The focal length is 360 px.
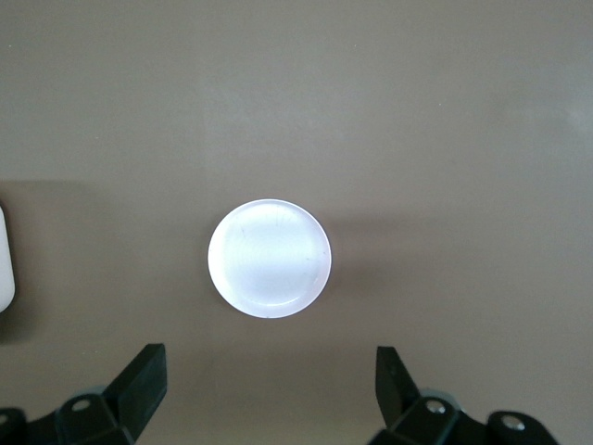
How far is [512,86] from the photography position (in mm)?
518

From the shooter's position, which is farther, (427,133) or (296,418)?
(296,418)

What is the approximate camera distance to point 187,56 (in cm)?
50.5

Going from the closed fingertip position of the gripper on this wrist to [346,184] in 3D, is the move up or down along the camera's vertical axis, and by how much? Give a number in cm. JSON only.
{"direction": "up", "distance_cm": 12.0}

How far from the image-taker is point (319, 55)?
19.99 inches

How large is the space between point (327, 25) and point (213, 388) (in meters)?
0.590

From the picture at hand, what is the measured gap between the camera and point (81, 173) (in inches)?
20.88

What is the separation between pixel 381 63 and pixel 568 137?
11.96 inches

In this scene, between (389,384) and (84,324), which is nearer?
(389,384)

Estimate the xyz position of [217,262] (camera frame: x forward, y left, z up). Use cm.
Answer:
(54.8, 12.5, -5.9)

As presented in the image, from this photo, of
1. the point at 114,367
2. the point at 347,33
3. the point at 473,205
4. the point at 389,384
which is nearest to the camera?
the point at 389,384

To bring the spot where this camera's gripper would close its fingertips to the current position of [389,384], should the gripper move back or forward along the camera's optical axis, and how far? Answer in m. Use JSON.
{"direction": "back", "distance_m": 0.036}

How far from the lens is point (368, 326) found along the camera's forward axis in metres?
0.578

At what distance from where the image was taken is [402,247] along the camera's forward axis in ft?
1.828

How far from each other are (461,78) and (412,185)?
16.8 cm

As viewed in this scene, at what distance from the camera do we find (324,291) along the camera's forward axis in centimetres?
56.7

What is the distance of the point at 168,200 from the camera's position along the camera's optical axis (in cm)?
54.0

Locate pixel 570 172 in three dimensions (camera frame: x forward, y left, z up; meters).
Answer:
(0.541, -0.414, 0.078)

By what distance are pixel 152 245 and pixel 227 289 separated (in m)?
0.134

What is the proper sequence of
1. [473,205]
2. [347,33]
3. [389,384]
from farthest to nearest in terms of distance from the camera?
1. [473,205]
2. [347,33]
3. [389,384]

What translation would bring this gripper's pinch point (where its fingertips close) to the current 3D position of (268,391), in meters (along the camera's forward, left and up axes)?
(0.432, 0.040, -0.220)

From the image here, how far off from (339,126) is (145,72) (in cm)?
28.9

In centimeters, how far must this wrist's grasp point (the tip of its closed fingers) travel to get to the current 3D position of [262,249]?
39.2

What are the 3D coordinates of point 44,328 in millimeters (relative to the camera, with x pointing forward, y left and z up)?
(572, 410, -168)

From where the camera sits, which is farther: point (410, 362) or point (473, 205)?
point (410, 362)

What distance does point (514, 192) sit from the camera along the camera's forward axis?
545mm

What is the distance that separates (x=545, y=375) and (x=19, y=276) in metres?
0.869
